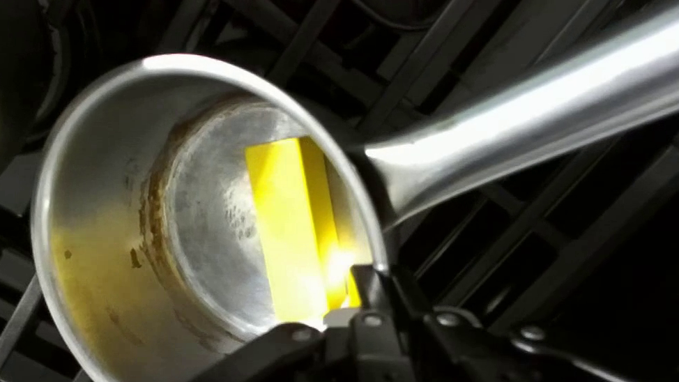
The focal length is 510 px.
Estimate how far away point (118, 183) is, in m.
0.234
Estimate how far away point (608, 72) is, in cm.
14.1
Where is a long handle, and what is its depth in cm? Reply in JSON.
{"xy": [657, 68], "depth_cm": 13.5}
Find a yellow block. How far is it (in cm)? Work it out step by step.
Position in the image: (306, 270)
Endpoints: (260, 239), (334, 224)
Size in the image = sqrt((334 - 260)^2 + (239 - 224)^2) = 76 px
Actual size: about 3.4 cm
Depth = focal length * actual size / size in the image = 510 * 3.4 / 76 = 22.8 cm
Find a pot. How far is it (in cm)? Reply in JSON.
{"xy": [148, 248], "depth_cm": 25.9}
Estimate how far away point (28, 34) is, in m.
0.211
